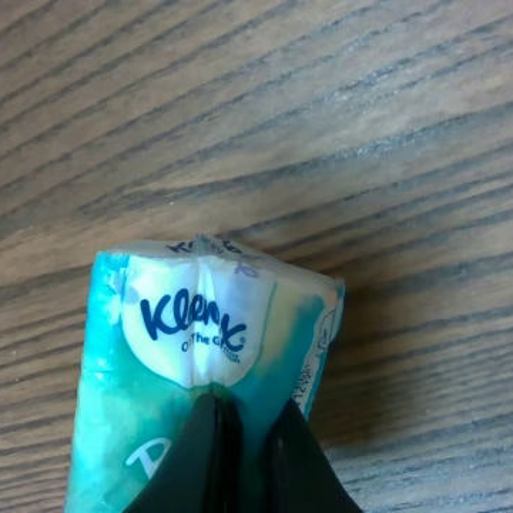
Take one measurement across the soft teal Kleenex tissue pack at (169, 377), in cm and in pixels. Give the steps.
True size ≈ 4.7 cm
Opposite edges: (82, 367), (314, 394)
Apparent size = √((314 − 82)² + (394 − 367)²) = 234 px
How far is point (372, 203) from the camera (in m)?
0.102
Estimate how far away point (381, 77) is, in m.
0.100
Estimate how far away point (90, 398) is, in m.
0.092
